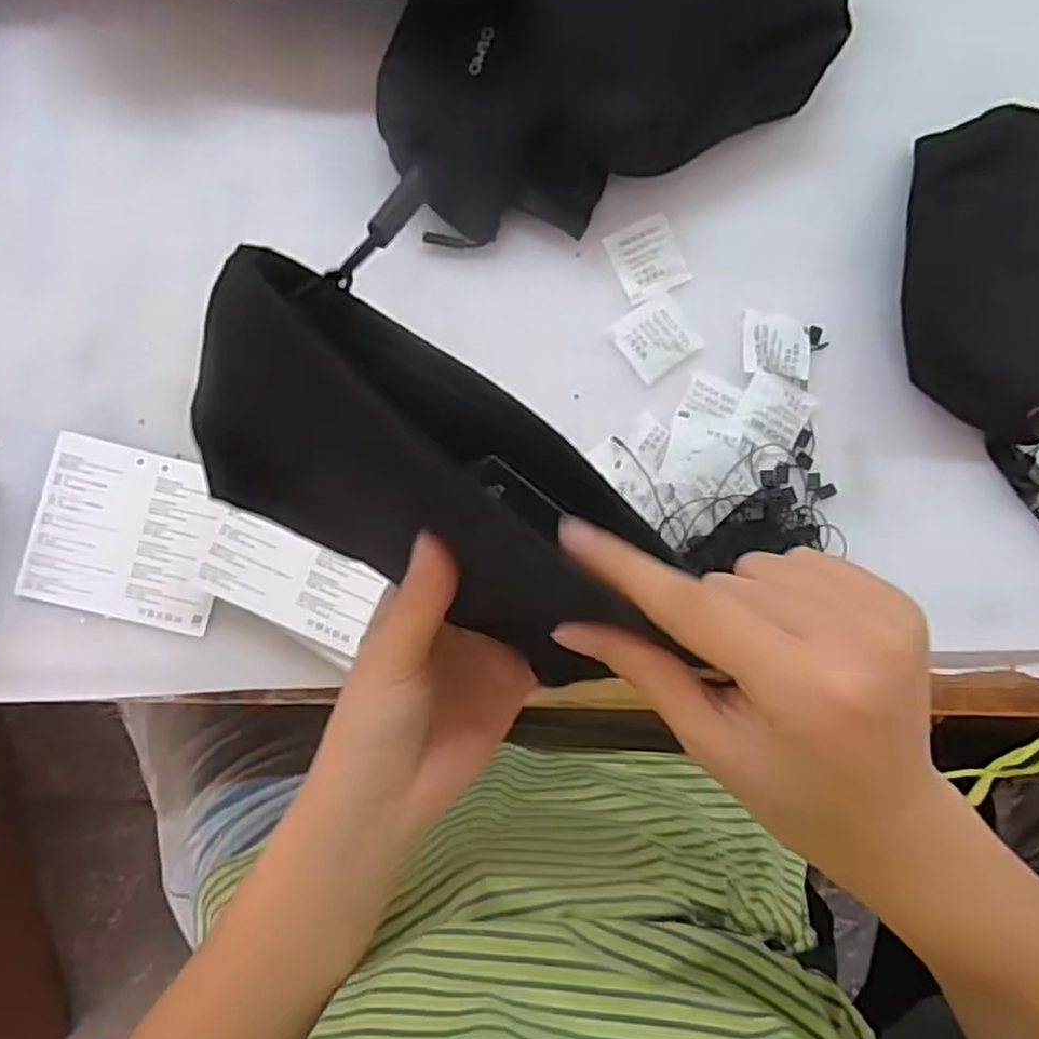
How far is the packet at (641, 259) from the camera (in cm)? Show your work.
Edge pixels: (633, 223), (665, 295)
Actual span: about 4.5 cm
Apparent span = sqrt((665 - 633)^2 + (295 - 223)^2) = 79 px
Focal length: about 780 px
Distance from the camera = focal length * actual span / apparent span = 780 * 4.5 / 79 = 44.4 cm
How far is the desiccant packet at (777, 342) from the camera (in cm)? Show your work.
Edge pixels: (746, 311), (806, 384)
Actual span: about 5.3 cm
Apparent span = sqrt((806 - 746)^2 + (384 - 311)^2) = 94 px
Distance from the camera = focal length * actual span / apparent span = 780 * 5.3 / 94 = 44.0 cm
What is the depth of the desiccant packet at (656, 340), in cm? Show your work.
Edge pixels: (624, 359), (684, 315)
Actual span: about 4.2 cm
Apparent span = sqrt((684 - 624)^2 + (359 - 315)^2) = 74 px
Distance from the camera = focal length * actual span / apparent span = 780 * 4.2 / 74 = 44.3 cm
